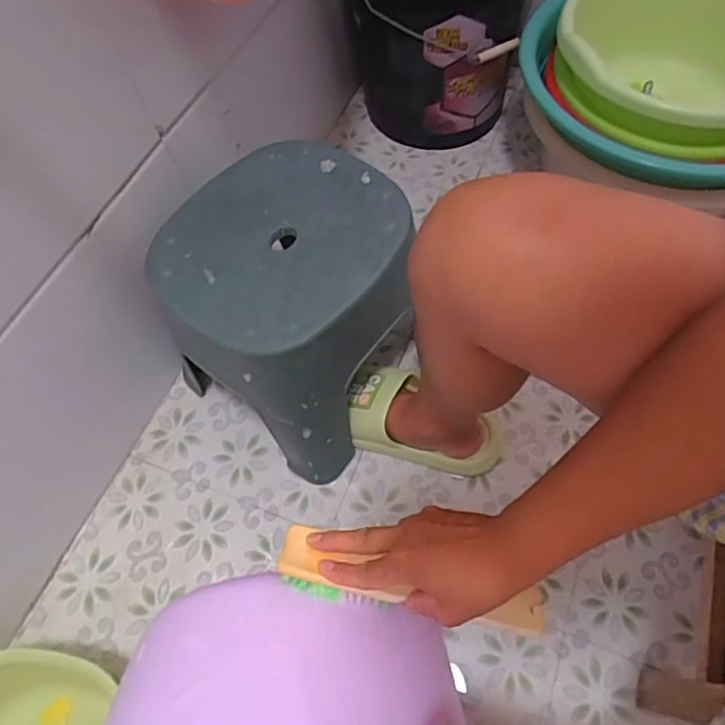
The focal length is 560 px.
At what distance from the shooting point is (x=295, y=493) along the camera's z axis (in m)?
0.78

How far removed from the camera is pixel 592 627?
2.172 ft

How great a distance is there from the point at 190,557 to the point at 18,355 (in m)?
0.32

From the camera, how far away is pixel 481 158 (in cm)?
101.1

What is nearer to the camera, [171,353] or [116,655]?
[116,655]

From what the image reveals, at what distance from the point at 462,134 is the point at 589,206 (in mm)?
771

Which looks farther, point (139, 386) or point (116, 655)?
point (139, 386)

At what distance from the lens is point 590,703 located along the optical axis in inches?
24.95

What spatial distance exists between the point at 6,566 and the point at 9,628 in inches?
2.80

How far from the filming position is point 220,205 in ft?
2.08

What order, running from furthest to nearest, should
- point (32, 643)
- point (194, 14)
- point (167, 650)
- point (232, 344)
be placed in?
1. point (32, 643)
2. point (194, 14)
3. point (232, 344)
4. point (167, 650)

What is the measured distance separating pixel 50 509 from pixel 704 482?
749 millimetres

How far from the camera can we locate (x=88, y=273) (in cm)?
65.7

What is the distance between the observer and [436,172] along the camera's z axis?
3.298 ft

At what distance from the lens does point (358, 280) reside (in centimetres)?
57.7

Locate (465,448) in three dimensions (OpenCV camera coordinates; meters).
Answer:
(0.135, 0.108, 0.729)

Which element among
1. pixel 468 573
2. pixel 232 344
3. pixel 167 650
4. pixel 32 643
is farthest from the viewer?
pixel 32 643

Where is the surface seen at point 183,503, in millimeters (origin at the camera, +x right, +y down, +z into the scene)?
(-233, 182, 783)

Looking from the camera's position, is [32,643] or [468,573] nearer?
[468,573]

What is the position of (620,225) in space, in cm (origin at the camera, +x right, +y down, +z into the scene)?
(15.5, -8.3, 31.9)

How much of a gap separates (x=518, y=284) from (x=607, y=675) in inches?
21.08

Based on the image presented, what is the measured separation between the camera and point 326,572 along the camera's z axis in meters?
0.45

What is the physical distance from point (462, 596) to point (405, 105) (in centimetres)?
89.3
